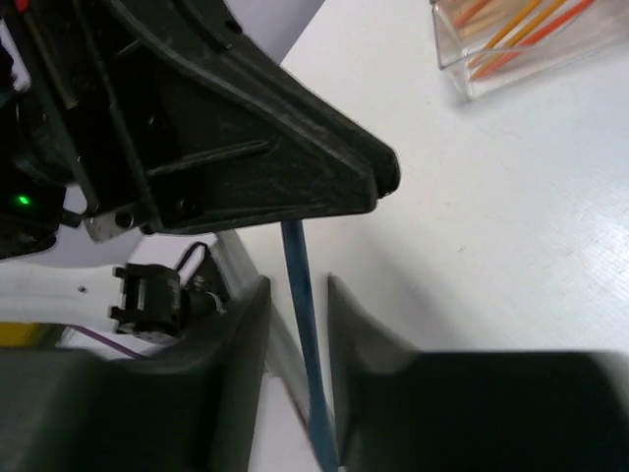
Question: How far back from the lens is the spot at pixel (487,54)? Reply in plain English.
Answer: Measured from the camera, the spot at pixel (487,54) is 14.6 inches away.

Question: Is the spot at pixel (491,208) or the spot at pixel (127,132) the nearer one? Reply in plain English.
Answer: Depth-wise, of the spot at pixel (491,208) and the spot at pixel (127,132), the nearer is the spot at pixel (127,132).

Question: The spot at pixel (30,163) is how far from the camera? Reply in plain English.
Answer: In camera coordinates, the spot at pixel (30,163) has a depth of 7.5 inches.

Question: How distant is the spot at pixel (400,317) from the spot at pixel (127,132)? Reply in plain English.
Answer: A straight line from the spot at pixel (127,132) to the spot at pixel (400,317) would be 11.9 inches long.

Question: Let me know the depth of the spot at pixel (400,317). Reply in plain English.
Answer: The image puts the spot at pixel (400,317) at a depth of 14.6 inches.

